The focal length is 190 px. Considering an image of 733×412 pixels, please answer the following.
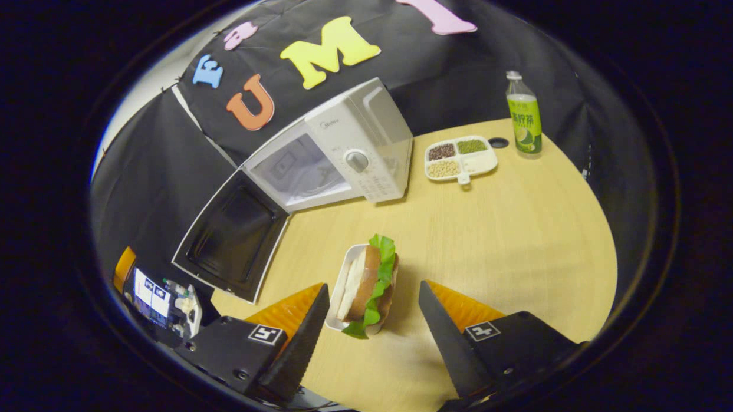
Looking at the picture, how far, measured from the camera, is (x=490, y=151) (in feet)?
1.101

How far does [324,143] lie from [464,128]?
0.415 metres

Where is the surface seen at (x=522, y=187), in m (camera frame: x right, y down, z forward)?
(0.281, -0.042, 0.255)

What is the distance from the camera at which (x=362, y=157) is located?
0.320 m

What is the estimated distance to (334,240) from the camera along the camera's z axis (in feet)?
1.341

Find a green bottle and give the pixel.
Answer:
(523, 116)

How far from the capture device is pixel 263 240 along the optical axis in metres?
0.478

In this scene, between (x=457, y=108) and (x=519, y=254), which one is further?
(x=457, y=108)

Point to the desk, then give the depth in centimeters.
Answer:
(505, 230), 22.9 centimeters

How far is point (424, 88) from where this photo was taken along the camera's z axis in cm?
51.6

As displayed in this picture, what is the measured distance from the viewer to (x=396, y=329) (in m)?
0.208

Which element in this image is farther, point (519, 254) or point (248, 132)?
point (248, 132)

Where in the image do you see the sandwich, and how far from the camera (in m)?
(367, 284), 0.155 m

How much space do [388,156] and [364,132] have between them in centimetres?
8.0

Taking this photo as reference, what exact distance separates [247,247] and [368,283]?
0.430m

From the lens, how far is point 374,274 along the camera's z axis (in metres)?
0.159

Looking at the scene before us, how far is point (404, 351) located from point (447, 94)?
77.4cm

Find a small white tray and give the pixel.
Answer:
(340, 286)

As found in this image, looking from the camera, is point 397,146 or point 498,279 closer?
point 498,279

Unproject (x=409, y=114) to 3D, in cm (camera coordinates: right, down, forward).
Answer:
(15.8, -38.5, 61.1)

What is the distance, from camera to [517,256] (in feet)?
0.628
